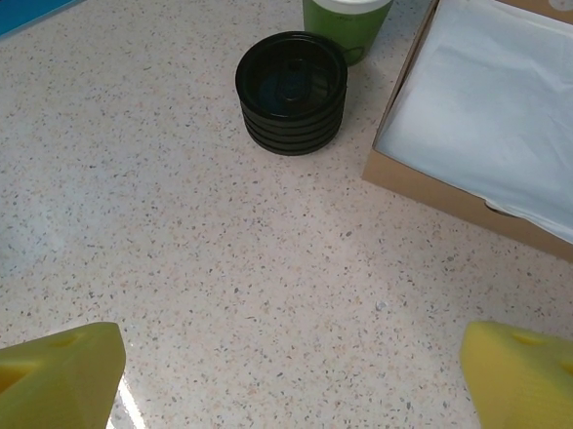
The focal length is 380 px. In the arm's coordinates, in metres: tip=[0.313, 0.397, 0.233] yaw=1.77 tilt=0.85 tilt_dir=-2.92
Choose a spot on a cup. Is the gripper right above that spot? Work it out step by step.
Cup: at (349, 21)
Where the gripper would land: (297, 350)
Error right in the picture ≈ 0.049 m
Error up in the picture ≈ 0.262 m
Picture right, in the arm's axes = (cos(yaw), sin(yaw)) = (cos(1.77), sin(1.77)) = (-0.198, 0.980)
Picture up, in the arm's axes = (-sin(yaw), cos(yaw)) = (-0.980, -0.198)
Move = error right × picture right + error up × picture up = 0.049 × (-0.198, 0.980) + 0.262 × (-0.980, -0.198) = (-0.266, -0.004) m
Target = tip + move = (0.313, 0.397) + (-0.266, -0.004) = (0.047, 0.393) m
Distance to move = √((-0.266)² + (-0.004)²) = 0.266 m
Lined up (within 0.02 m)? 0.266 ≥ 0.02, so no
